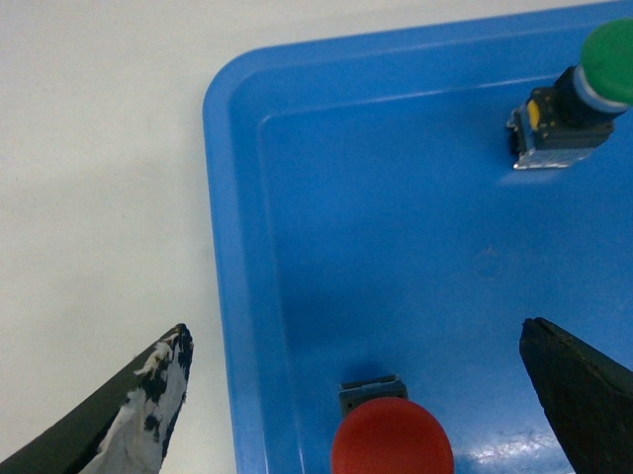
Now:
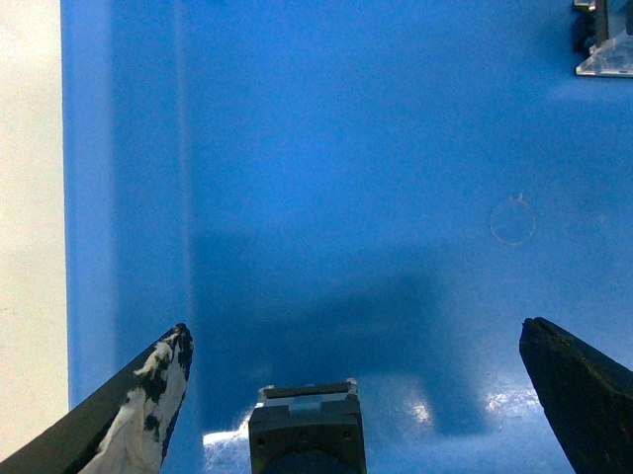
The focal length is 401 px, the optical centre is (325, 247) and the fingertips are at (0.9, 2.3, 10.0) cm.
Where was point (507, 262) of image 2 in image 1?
[487, 291]
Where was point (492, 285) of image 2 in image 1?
[479, 307]
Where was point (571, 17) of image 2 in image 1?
[506, 133]
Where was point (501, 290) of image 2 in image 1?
[486, 310]
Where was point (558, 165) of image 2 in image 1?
[510, 227]
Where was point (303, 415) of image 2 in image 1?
[371, 389]
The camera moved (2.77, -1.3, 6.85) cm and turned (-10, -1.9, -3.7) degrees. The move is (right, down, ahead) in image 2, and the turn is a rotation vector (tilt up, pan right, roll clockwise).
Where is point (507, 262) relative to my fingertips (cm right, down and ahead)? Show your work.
In image 1: (487, 291)
Lens distortion: small
Without the rotation = (487, 291) rotated by (10, 1.9, 3.7) degrees = (501, 232)
Disparity in y = 232 − 262 = -30 px
Pixels from centre = 232 − 247 = -15 px
Depth = (focal length × move down − pixels from centre × move ahead) ÷ disparity = (401 × (-1.3) − (-15) × 6.85) ÷ (-30) = (-521.3 − (-102.75)) ÷ (-30) = -418.55 ÷ (-30) = 14.0 cm
Right of the camera = (x − centre x) × depth ÷ focal length = (507 − 325) × 14.0 ÷ 401 = 6.4 cm
Down from the camera = (y − centre y) × depth ÷ focal length = (262 − 247) × 14.0 ÷ 401 = 0.5 cm
From the fingertips = (right, down, depth) − fingertips = (6.4, 0.5, 14.0) − (0.9, 2.3, 10.0) = (5.5, -1.8, 4.0) cm
Between the fingers? no
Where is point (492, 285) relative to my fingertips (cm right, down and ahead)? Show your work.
In image 1: (479, 307)
Lens distortion: small
Without the rotation = (479, 307) rotated by (10, 1.9, 3.7) degrees = (490, 247)
Disparity in y = 247 − 285 = -38 px
Pixels from centre = 247 − 247 = 0 px
Depth = (focal length × move down − pixels from centre × move ahead) ÷ disparity = (401 × (-1.3) − 0 × 6.85) ÷ (-38) = (-521.3 − 0) ÷ (-38) = -521.3 ÷ (-38) = 13.7 cm
Right of the camera = (x − centre x) × depth ÷ focal length = (492 − 325) × 13.7 ÷ 401 = 5.7 cm
Down from the camera = (y − centre y) × depth ÷ focal length = (285 − 247) × 13.7 ÷ 401 = 1.3 cm
From the fingertips = (right, down, depth) − fingertips = (5.7, 1.3, 13.7) − (0.9, 2.3, 10.0) = (4.8, -1.0, 3.7) cm
Between the fingers? no
